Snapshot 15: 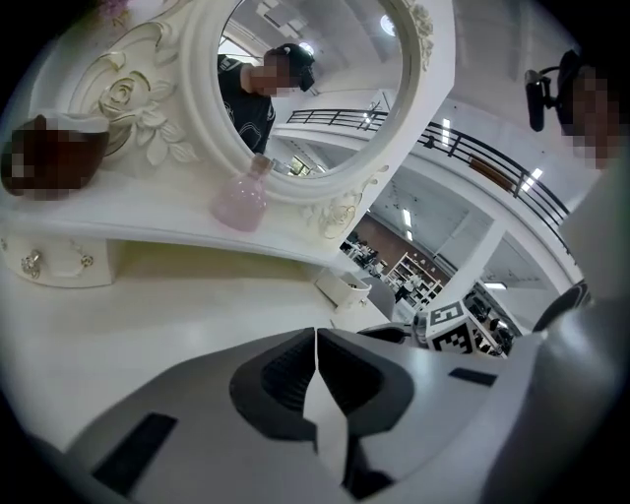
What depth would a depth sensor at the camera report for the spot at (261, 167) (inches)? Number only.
7.2
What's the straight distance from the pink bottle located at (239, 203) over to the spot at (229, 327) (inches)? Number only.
6.4
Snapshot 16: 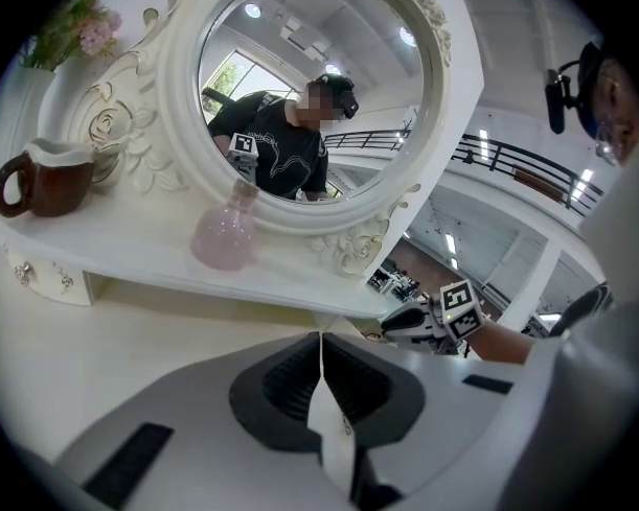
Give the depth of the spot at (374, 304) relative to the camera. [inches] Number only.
15.5
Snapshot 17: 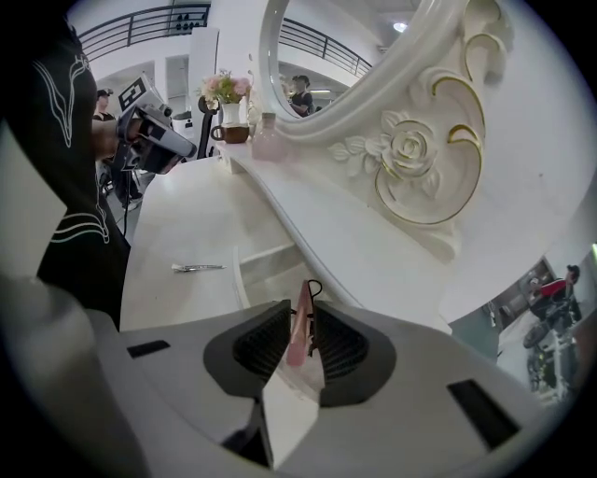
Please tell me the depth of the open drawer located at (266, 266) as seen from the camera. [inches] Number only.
6.7
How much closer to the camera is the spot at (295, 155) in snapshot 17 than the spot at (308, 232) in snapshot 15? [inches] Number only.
4.5
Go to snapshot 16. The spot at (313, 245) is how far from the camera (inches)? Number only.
12.7
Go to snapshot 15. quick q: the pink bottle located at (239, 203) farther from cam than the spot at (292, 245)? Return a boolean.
False
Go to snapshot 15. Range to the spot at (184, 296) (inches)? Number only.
6.1
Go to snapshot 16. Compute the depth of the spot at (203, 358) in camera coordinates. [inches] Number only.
5.8
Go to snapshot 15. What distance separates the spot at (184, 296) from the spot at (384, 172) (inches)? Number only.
22.5
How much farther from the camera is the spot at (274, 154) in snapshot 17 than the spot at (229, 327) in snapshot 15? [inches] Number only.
5.0
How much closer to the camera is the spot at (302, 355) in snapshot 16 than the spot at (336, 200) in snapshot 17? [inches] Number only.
5.2
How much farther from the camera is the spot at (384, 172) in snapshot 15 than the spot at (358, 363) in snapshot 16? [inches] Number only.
13.8
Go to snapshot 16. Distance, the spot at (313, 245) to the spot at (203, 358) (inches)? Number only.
10.4
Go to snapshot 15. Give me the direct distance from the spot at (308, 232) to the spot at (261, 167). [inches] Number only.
9.6
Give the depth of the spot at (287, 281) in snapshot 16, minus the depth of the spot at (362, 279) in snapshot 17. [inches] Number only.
5.2
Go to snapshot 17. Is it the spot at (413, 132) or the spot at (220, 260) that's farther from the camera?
spot at (220, 260)
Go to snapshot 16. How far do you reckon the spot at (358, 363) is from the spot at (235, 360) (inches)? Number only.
2.4
